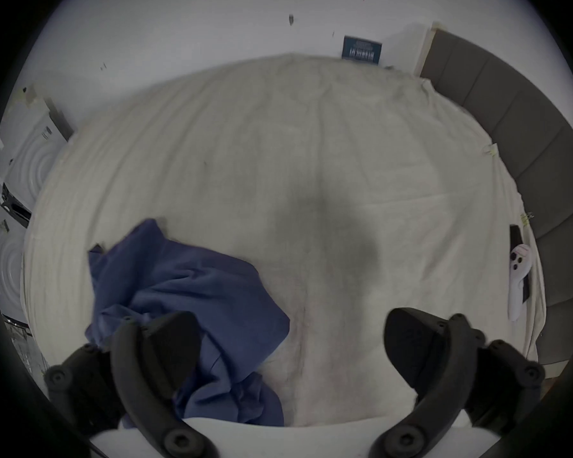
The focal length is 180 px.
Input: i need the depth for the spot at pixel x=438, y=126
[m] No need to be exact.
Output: 0.28 meters.
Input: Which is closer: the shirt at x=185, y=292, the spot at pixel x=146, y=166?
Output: The shirt at x=185, y=292.
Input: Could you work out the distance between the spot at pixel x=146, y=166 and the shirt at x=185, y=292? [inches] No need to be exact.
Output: 10 inches.
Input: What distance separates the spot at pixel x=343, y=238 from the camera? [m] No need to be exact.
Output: 0.19 meters.
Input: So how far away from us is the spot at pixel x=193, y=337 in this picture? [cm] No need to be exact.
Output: 8 centimeters.
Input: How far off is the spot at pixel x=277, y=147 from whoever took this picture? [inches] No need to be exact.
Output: 10 inches.
